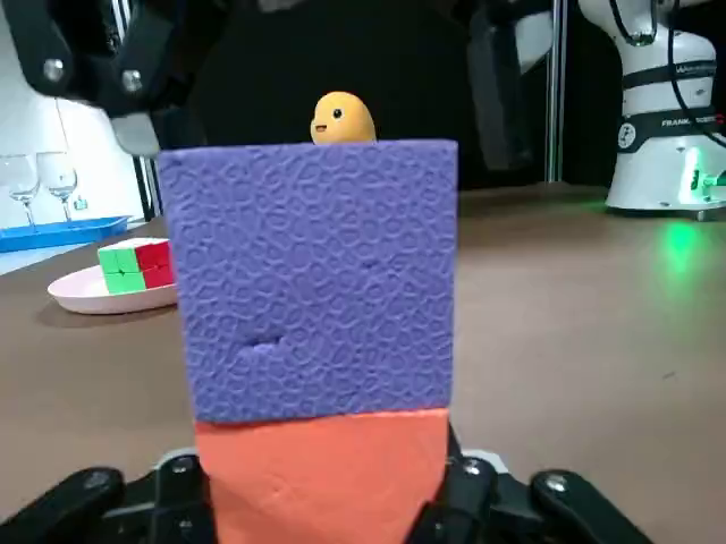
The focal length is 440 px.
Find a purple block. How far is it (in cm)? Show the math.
Location: (313, 252)
Endpoints: (177, 287), (453, 274)
Span in pixels = sqrt((453 - 177)^2 + (287 - 274)^2) = 276 px
Real span ≈ 5.8 cm
Distance from the camera = focal length * real span / span in pixels = 440 * 5.8 / 276 = 9.2 cm
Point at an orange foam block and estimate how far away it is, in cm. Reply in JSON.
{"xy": [342, 478], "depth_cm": 10.5}
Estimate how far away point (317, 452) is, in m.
0.103
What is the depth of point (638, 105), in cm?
64.1
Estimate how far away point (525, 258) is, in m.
0.478
